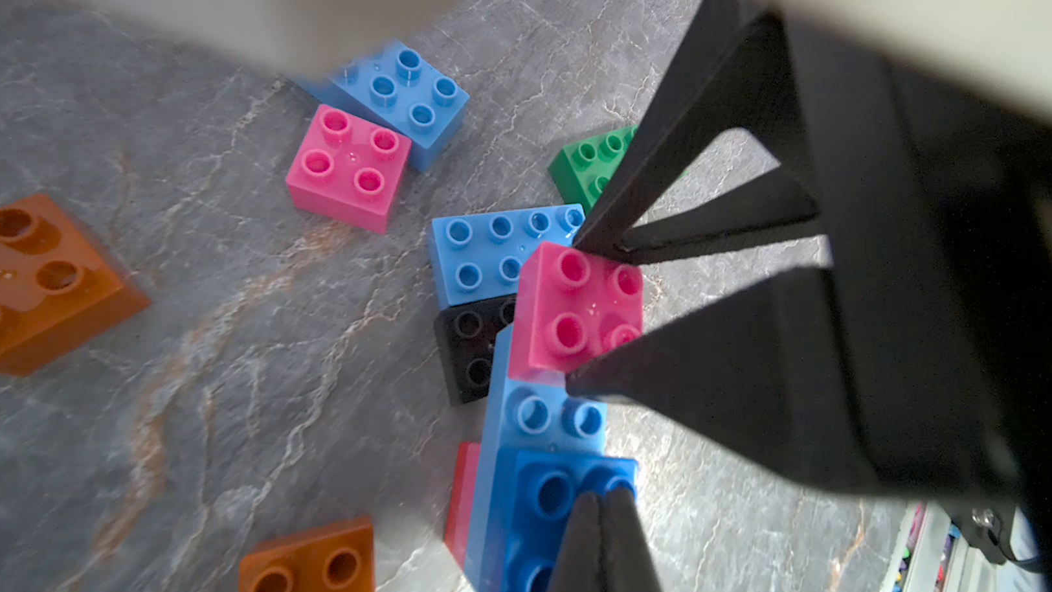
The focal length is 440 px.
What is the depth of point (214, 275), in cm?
14.5
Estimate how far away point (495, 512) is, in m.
0.100
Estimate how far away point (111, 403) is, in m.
0.126
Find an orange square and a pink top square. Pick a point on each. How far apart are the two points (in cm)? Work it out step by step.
Orange square: at (308, 575), depth ≈ 12.0 cm
Pink top square: at (580, 295), depth ≈ 10.9 cm
Gap across the image ≈ 10.5 cm
Depth gap = 12.0 - 10.9 = 1.1 cm
Total distance = √(gap across the image² + depth gap²) = √(10.5² + 1.1²) = 10.6 cm
